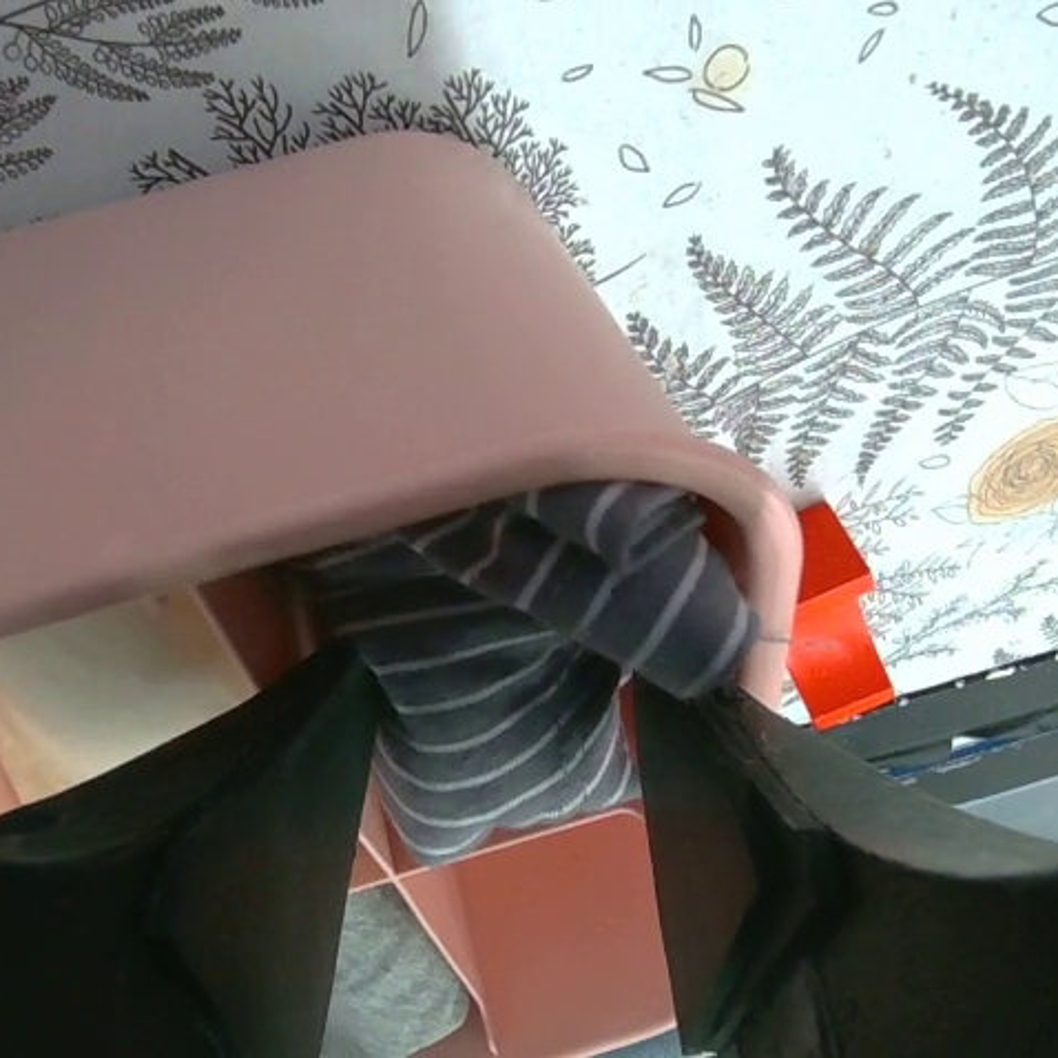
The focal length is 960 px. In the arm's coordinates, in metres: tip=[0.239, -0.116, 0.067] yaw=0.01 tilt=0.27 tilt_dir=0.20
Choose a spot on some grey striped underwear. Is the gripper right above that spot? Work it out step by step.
Grey striped underwear: at (547, 592)
Going straight down, the gripper lands at: (495, 656)
Gap right in the picture ≈ 0.000 m
Gap up in the picture ≈ 0.043 m
Picture right, in the arm's axes = (cos(yaw), sin(yaw)) = (cos(0.01), sin(0.01)) = (1.000, 0.010)
Picture up, in the arm's axes = (-sin(yaw), cos(yaw)) = (-0.010, 1.000)
Move = gap right * picture right + gap up * picture up = 0.000 * (1.000, 0.010) + 0.043 * (-0.010, 1.000) = (0.000, 0.043) m
Target = tip + move = (0.239, -0.116) + (0.000, 0.043) = (0.239, -0.073) m
Length of the move = sqrt(0.000^2 + 0.043^2) = 0.043 m
Lined up (within 0.02 m)? 0.043 >= 0.02, so no
